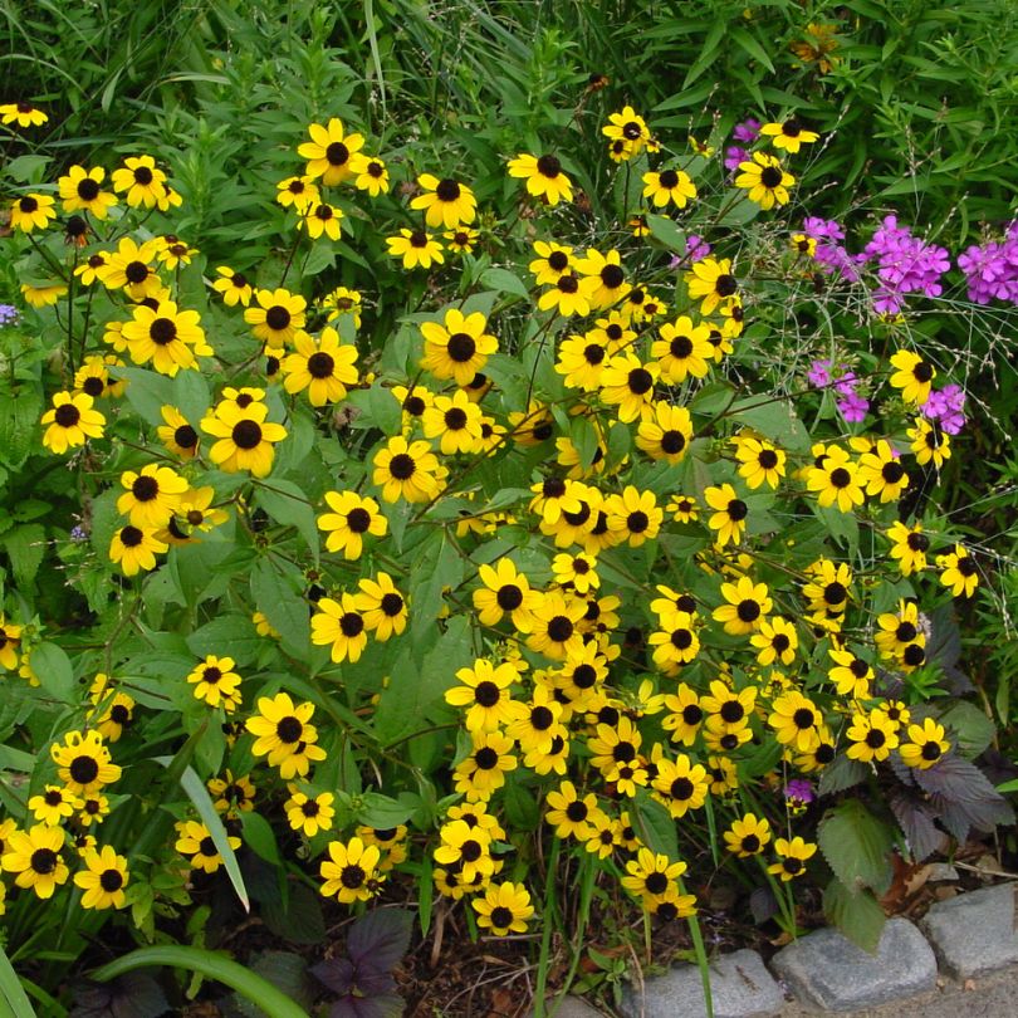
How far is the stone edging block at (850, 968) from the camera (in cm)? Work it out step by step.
Edges: (778, 977), (934, 953)
True size ≈ 30.6 cm
Size in the image = √((934 - 778)² + (977 - 953)²) = 158 px
Focal length ≈ 1260 px
Depth = focal length × true size / size in the image = 1260 × 30.6 / 158 = 244.0 cm
